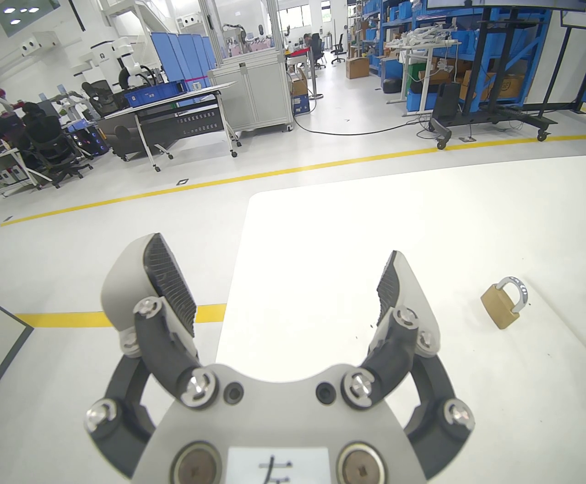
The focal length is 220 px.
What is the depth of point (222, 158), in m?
2.68
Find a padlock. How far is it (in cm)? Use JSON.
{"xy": [502, 305], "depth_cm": 24.0}
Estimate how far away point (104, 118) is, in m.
2.73
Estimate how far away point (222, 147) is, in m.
2.97
